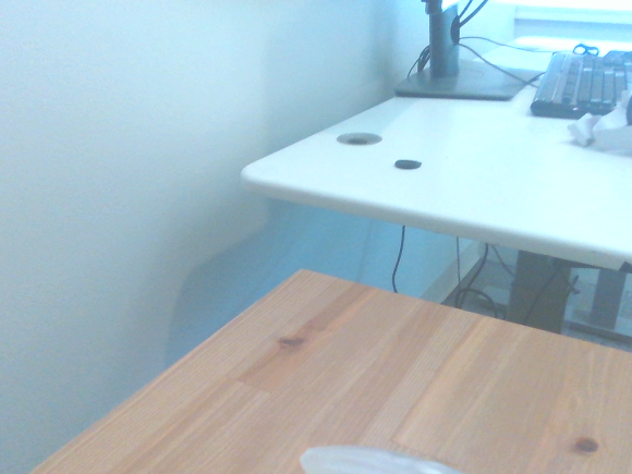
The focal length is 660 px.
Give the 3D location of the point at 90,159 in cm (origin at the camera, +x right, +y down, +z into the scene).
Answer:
(-20.5, -7.1, 60.6)

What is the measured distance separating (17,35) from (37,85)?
4.2 centimetres

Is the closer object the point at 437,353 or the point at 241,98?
the point at 437,353

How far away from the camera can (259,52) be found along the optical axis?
2.514 feet

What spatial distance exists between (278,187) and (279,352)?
0.631ft

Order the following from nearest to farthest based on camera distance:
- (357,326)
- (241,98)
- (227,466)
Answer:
(227,466), (357,326), (241,98)

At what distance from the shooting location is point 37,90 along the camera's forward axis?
54.7cm

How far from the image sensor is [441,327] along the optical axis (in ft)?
1.754

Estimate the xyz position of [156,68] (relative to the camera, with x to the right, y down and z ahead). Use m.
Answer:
(-0.155, -0.164, 0.645)

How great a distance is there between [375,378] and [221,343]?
126mm

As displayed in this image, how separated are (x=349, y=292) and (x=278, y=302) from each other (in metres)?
0.064

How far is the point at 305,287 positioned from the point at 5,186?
0.264 metres

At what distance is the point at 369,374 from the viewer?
47.9 cm

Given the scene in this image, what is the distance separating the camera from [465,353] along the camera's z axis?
50.2cm

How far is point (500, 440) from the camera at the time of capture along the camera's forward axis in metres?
0.417

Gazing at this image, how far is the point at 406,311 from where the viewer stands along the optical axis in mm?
558

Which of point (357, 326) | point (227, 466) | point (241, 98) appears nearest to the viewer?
point (227, 466)

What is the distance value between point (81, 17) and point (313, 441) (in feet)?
1.315

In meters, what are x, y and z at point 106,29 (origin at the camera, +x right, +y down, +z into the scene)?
(-0.185, -0.183, 0.589)

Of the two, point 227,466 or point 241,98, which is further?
point 241,98

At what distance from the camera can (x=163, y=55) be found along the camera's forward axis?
649 mm

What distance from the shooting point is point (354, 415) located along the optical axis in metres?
0.439
